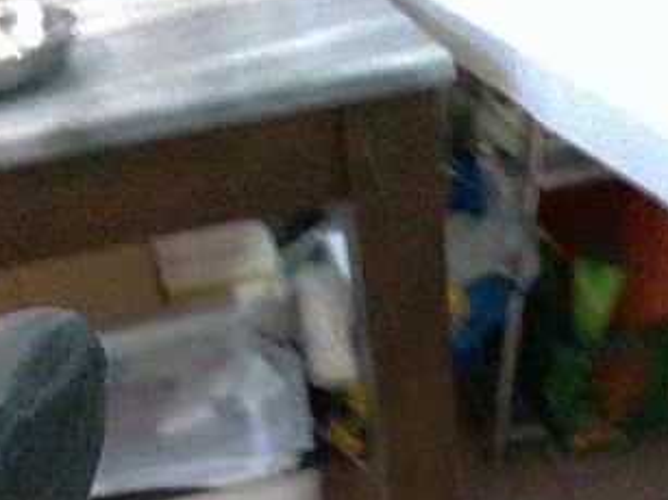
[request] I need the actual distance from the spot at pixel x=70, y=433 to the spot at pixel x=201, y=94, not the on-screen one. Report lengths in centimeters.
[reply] Around 44.5 cm.
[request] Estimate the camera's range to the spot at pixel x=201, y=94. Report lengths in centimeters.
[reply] Somewhere near 51.7 cm.
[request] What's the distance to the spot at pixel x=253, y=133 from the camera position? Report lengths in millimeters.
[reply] Depth: 552 mm.
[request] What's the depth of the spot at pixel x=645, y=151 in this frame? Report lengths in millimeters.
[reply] Around 430 mm.
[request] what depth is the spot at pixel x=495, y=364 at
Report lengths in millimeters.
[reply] The camera is 1162 mm from the spot at pixel x=495, y=364.
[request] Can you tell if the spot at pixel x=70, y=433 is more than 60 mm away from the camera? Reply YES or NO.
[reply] YES
